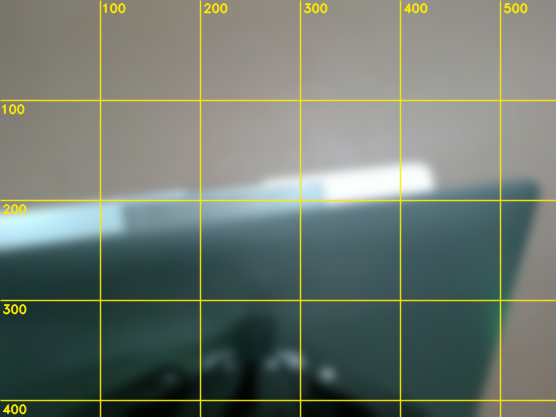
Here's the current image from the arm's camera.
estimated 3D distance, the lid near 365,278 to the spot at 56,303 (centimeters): 15
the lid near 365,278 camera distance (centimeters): 17
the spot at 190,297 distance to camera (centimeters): 16
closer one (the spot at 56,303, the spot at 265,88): spot at 56,303
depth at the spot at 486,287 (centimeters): 18
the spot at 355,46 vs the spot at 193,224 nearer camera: spot at 193,224
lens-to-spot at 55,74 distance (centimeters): 22
